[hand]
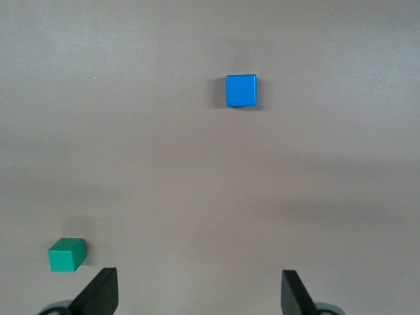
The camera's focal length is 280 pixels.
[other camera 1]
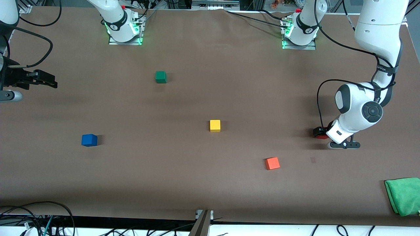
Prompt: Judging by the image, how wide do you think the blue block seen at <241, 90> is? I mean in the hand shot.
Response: about 5.0 centimetres

